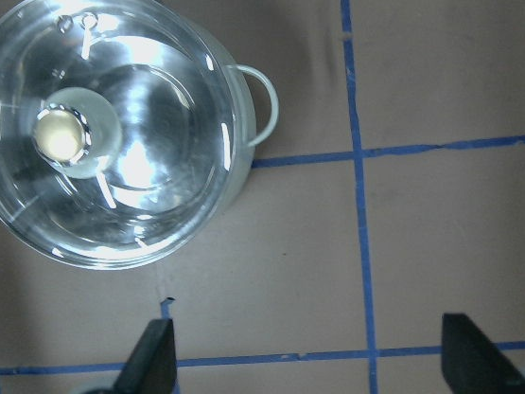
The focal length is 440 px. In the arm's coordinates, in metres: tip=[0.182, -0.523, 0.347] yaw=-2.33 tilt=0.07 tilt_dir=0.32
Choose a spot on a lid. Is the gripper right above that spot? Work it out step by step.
Lid: pixel (101, 129)
Spot straight below the gripper: (302, 198)
Offset right in the image ≈ -0.150 m
Offset up in the image ≈ 0.078 m
Image right, in the arm's axes = (cos(yaw), sin(yaw)) = (cos(-2.33), sin(-2.33)) = (-0.688, -0.725)
Image up, in the arm's axes = (-sin(yaw), cos(yaw)) = (0.725, -0.688)
Move = offset right × image right + offset up × image up = -0.150 × (-0.688, -0.725) + 0.078 × (0.725, -0.688) = (0.160, 0.055) m
Goal = tip + move = (0.182, -0.523) + (0.160, 0.055) = (0.342, -0.468) m
Length of the move = √(0.160² + 0.055²) = 0.169 m
Lined up (within 0.02 m)? 0.169 ≥ 0.02, so no
